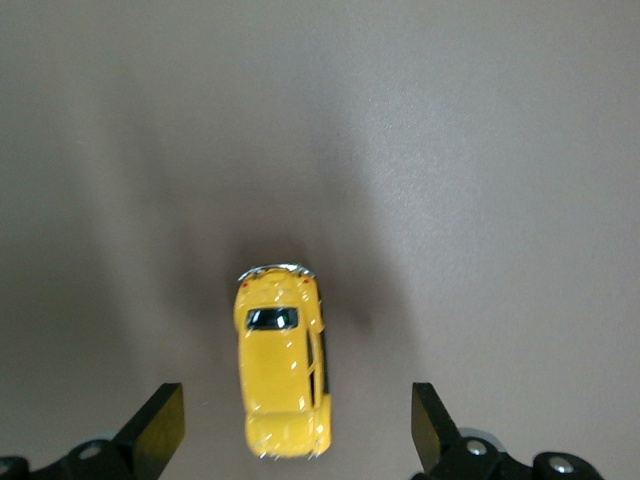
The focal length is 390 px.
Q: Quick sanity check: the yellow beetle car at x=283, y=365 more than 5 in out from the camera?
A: Yes.
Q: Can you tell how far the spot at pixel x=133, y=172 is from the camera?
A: 21.5 cm.
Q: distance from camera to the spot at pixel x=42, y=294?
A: 22.8 cm.
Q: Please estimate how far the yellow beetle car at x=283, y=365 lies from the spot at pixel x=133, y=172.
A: 13.4 cm.
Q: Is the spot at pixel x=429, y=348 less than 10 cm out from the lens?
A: No.
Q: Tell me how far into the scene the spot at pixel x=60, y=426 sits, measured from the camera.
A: 23.9 cm.
